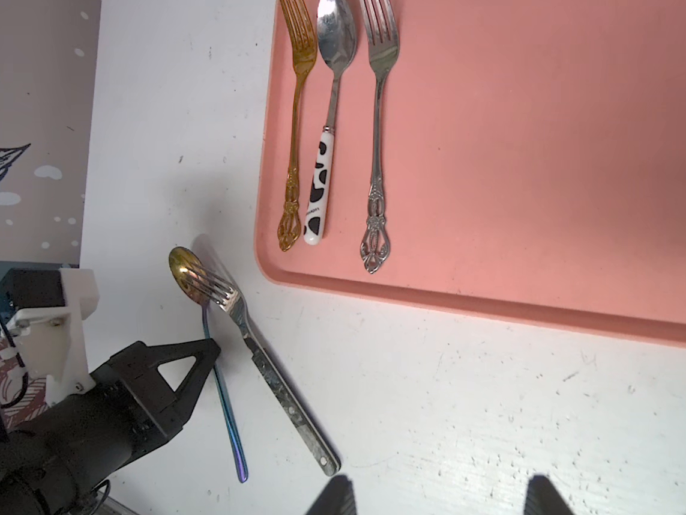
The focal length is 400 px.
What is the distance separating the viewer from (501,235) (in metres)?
0.24

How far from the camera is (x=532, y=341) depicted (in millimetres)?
227

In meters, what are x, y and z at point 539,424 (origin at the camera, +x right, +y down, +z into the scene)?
(0.117, 0.093, 0.220)

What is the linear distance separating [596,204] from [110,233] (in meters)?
0.53

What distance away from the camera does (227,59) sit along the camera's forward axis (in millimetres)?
435

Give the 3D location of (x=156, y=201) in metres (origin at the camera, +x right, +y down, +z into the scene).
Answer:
(-0.191, -0.055, 0.496)

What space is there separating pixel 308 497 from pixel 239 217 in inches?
9.25

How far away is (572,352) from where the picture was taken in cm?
21.1

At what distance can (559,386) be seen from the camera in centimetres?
21.4

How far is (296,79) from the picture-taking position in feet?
1.21

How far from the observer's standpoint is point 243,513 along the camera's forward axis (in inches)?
14.96

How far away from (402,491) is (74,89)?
646 millimetres

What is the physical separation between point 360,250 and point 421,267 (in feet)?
0.18

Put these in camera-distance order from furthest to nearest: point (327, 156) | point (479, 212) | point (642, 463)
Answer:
point (327, 156)
point (479, 212)
point (642, 463)

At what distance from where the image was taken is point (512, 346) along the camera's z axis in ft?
0.77

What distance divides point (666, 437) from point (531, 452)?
2.92 inches

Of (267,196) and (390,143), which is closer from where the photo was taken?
(390,143)

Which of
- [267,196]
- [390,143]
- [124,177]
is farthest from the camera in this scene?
[124,177]

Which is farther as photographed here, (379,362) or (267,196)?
(267,196)

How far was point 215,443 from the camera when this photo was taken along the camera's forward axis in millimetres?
409

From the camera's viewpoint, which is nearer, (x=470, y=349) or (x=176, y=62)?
(x=470, y=349)

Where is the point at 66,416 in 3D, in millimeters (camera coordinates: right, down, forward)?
(-169, 95, 303)

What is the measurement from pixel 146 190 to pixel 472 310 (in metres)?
0.41
